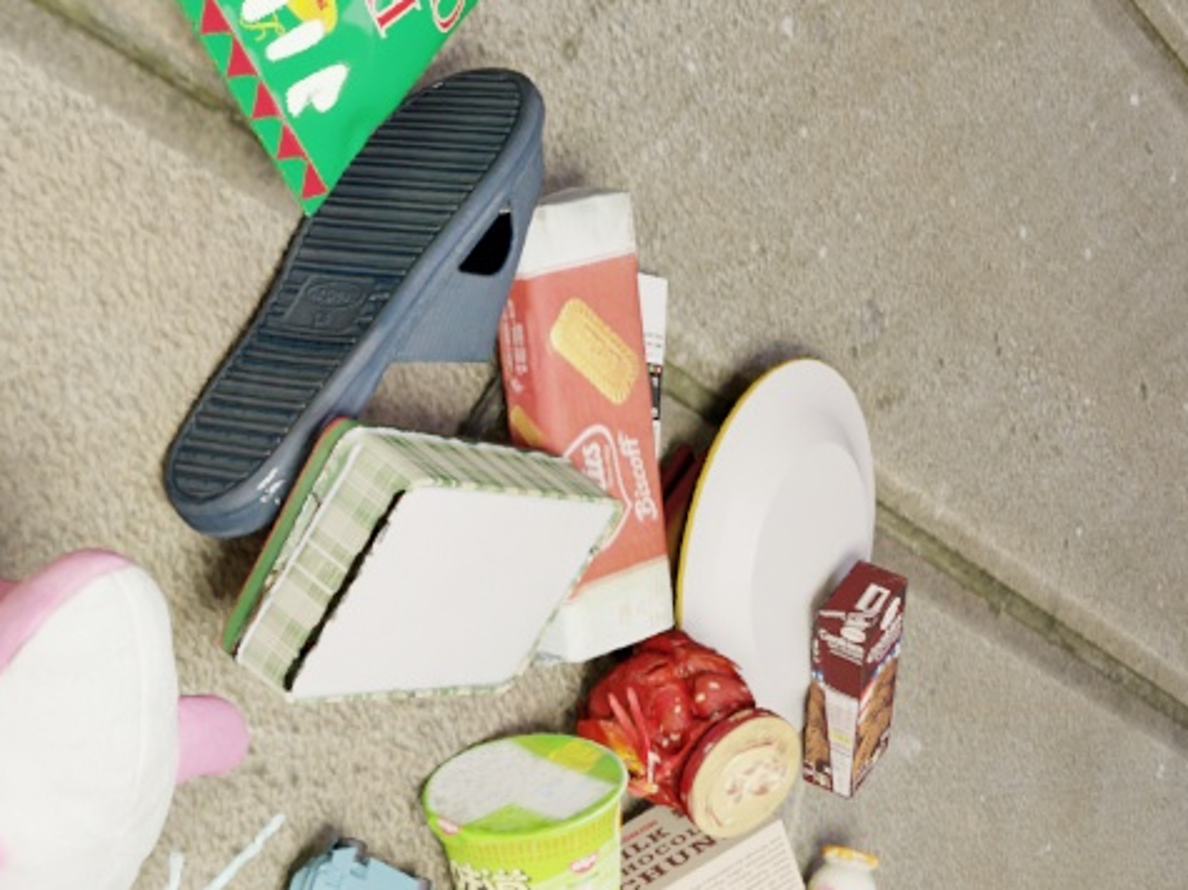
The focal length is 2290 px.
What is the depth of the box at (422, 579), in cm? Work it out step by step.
Endpoints: (262, 549), (604, 549)
Physical span ≈ 14.9 cm
Span in the image = 604 - 262 = 342 px
Distance from the camera = focal length · physical span / span in the image = 2290 · 14.9 / 342 = 99.8 cm
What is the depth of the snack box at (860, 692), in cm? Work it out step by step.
Endpoints: (866, 560), (837, 795)
Physical span ≈ 13.8 cm
Span in the image = √((866 - 837)² + (795 - 560)²) = 237 px
Distance from the camera = focal length · physical span / span in the image = 2290 · 13.8 / 237 = 133.3 cm
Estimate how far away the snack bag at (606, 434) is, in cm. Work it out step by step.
Endpoints: (558, 193), (621, 649)
Physical span ≈ 22.4 cm
Span in the image = √((621 - 558)² + (649 - 193)²) = 460 px
Distance from the camera = focal length · physical span / span in the image = 2290 · 22.4 / 460 = 111.5 cm
